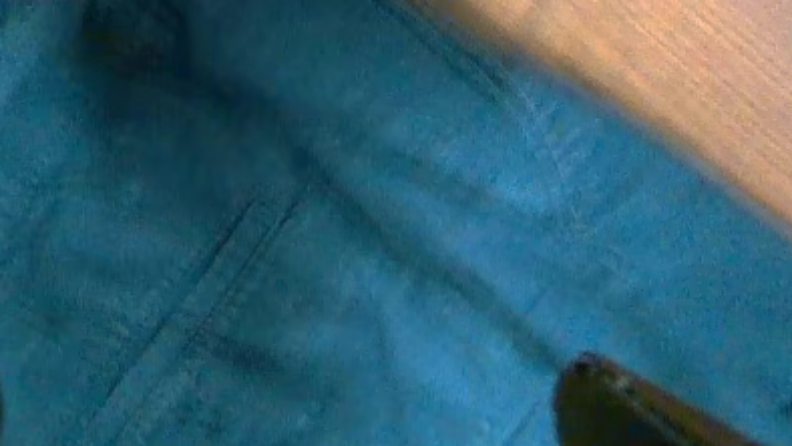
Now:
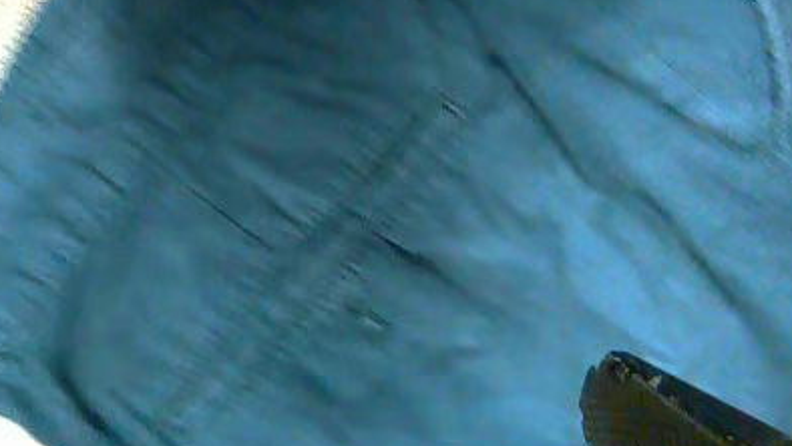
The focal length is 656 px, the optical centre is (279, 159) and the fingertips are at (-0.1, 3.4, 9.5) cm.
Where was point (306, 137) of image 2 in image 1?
[129, 242]
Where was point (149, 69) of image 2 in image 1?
out of view
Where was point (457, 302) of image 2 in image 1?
[287, 389]
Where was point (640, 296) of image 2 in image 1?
[463, 366]
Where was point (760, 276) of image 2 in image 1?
[574, 335]
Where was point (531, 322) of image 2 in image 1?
[361, 402]
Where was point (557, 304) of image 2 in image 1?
[384, 382]
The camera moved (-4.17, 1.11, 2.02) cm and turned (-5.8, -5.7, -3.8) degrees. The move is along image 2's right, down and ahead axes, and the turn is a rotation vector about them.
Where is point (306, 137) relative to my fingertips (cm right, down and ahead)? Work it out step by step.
In image 1: (129, 242)
Lens distortion: small
With the camera's turn undone = (129, 242) rotated by (5.8, 5.7, 3.8) degrees = (194, 167)
Disparity in x = 194 - 306 = -112 px
Pixels from centre = 194 - 279 = -85 px
Depth = (focal length * move right - pixels from centre * move ahead) / disparity = (656 * (-4.17) - (-85) * 2.02) / (-112) = (-2735.52 - (-171.7)) / (-112) = -2563.82 / (-112) = 22.9 cm
Right of the camera = (x - centre x) * depth / focal length = (306 - 279) * 22.9 / 656 = 0.9 cm
Down from the camera = (y - centre y) * depth / focal length = (137 - 159) * 22.9 / 656 = -0.8 cm
Offset = (right, down, depth) - fingertips = (0.9, -0.8, 22.9) - (-0.1, 3.4, 9.5) = (1.0, -4.2, 13.4) cm
Between the fingers? no
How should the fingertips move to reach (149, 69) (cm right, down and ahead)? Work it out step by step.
In image 1: out of view, so can't triangulate
Depth ≈ 21.3 cm
Right of the camera = (x - centre x) * depth / focal length = (149 - 279) * 21.3 / 656 = -4.2 cm
Down from the camera = (y - centre y) * depth / focal length = (69 - 159) * 21.3 / 656 = -2.9 cm
Offset = (right, down, depth) - fingertips = (-4.2, -2.9, 21.3) - (-0.1, 3.4, 9.5) = (-4.1, -6.3, 11.8) cm
Between the fingers? no
